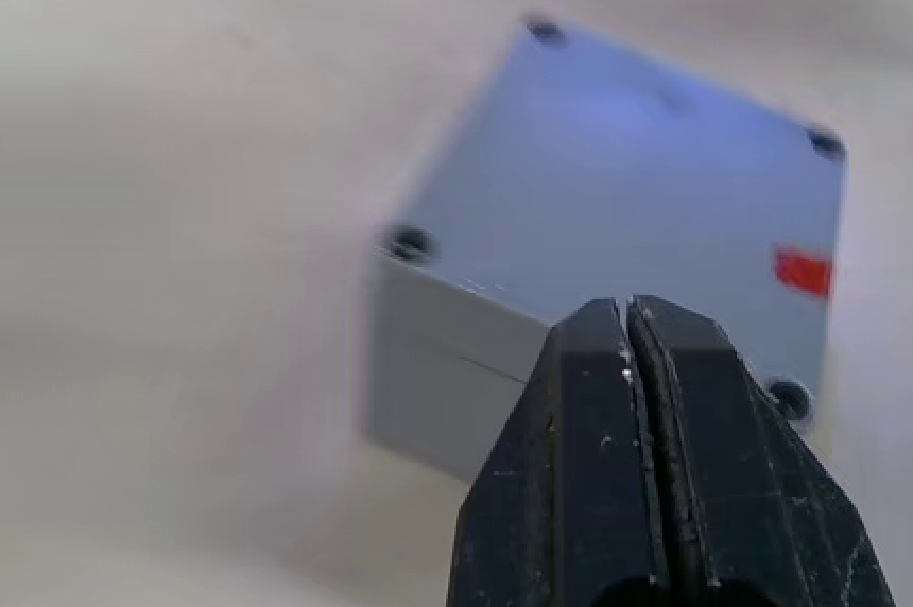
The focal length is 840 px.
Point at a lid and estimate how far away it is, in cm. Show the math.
Pixel: (640, 175)
Opposite edges: (457, 134), (829, 283)
Apparent size = √((829 - 457)² + (283 - 134)²) = 401 px
True size ≈ 7.2 cm
Depth = focal length · true size / apparent size = 840 · 7.2 / 401 = 15.1 cm
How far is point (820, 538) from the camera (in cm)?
6.1
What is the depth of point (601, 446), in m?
0.07
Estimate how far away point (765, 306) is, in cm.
14.0
